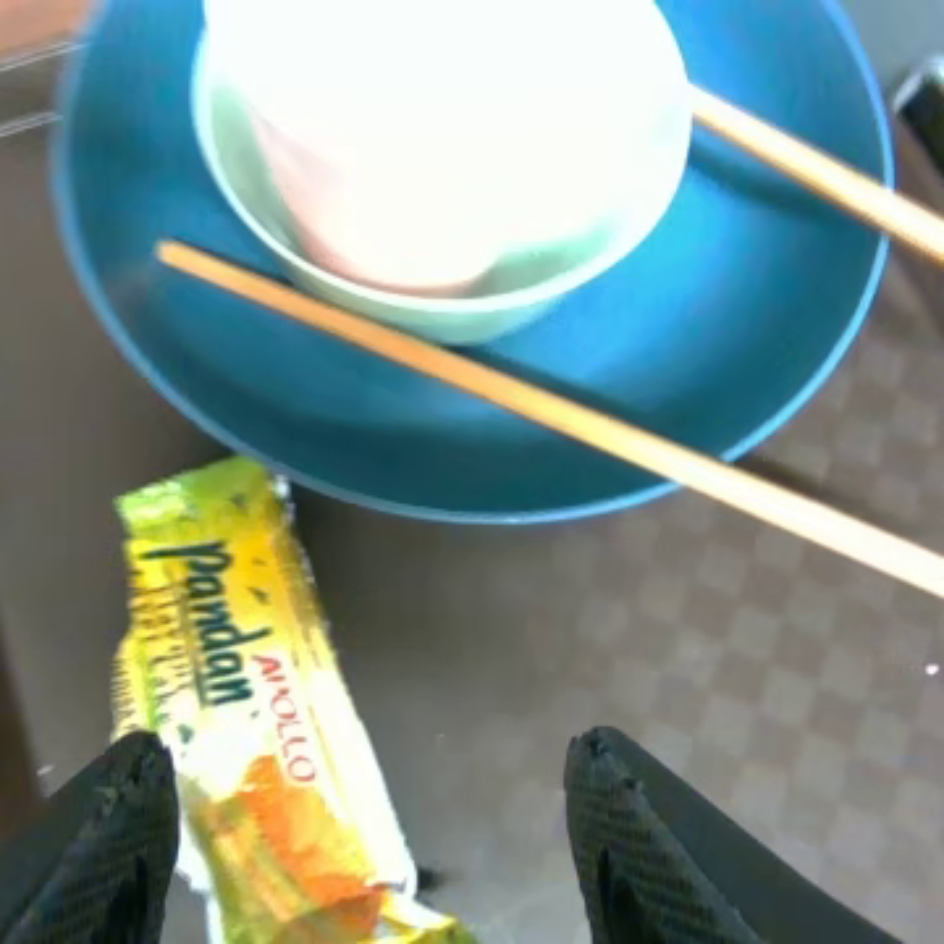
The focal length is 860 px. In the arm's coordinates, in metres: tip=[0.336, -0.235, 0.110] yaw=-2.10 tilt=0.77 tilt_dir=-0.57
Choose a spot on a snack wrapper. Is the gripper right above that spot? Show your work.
Snack wrapper: pixel (295, 861)
Spot straight below the gripper: (340, 763)
Offset right in the image ~ -0.010 m
Offset up in the image ~ -0.021 m
Image right, in the arm's axes = (cos(yaw), sin(yaw)) = (cos(-2.10), sin(-2.10)) = (-0.505, -0.863)
Image up, in the arm's axes = (-sin(yaw), cos(yaw)) = (0.863, -0.505)
Move = offset right * image right + offset up * image up = -0.010 * (-0.505, -0.863) + (-0.021) * (0.863, -0.505) = (-0.013, 0.019) m
New position = tip + move = (0.336, -0.235) + (-0.013, 0.019) = (0.323, -0.216) m
Length of the move = sqrt((-0.013)**2 + 0.019**2) = 0.023 m
Lined up (within 0.02 m)? 0.023 >= 0.02, so no
